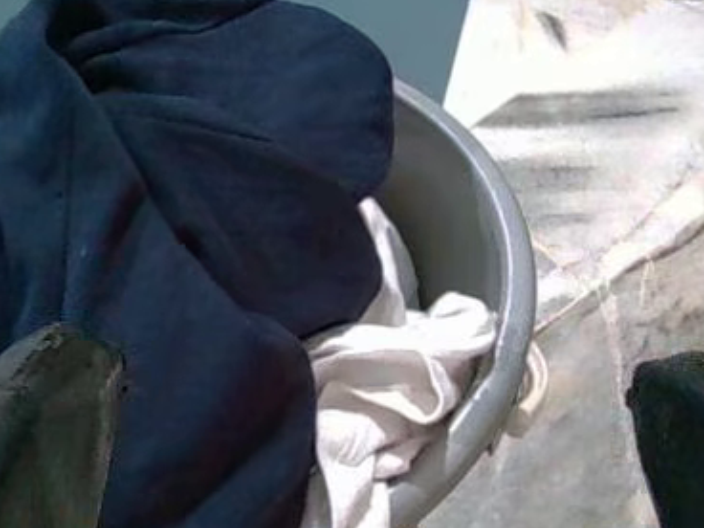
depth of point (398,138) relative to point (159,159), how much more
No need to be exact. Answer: ~6 inches
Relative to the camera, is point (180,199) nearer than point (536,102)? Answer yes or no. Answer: yes
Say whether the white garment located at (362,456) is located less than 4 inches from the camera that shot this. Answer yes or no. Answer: no
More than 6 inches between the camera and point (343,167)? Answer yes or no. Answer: yes
